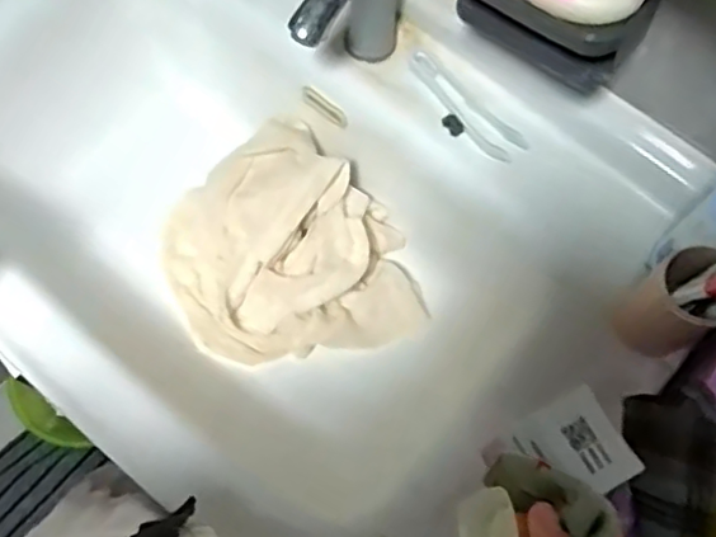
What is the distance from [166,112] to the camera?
78.6cm

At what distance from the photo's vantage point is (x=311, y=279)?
708 mm

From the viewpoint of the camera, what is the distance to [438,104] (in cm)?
69.0

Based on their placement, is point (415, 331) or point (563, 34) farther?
point (415, 331)

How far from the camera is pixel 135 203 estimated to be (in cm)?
78.2

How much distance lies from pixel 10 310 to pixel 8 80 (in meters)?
0.262

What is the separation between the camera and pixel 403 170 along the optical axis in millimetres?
754

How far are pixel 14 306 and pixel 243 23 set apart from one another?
38.2cm

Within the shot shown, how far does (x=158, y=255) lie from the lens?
30.98 inches

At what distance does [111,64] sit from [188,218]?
7.08 inches

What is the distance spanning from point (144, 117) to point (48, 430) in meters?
0.813

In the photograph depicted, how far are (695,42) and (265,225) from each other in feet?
1.261

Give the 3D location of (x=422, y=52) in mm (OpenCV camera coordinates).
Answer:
(59, -202, 702)

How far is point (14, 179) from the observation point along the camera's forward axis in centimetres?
72.8

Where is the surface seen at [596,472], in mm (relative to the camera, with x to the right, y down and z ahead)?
(132, 114, 407)

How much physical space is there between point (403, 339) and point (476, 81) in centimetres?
26.4

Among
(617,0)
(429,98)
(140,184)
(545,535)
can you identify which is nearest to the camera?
(545,535)

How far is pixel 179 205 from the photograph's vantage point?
785mm

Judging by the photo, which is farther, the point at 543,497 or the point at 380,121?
the point at 380,121

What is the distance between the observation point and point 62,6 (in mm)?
739

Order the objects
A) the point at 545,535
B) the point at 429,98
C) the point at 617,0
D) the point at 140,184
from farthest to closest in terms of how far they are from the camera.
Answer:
1. the point at 140,184
2. the point at 429,98
3. the point at 617,0
4. the point at 545,535

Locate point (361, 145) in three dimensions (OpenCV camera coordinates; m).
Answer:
(0.002, -0.124, 0.751)

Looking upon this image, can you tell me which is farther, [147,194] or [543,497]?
[147,194]
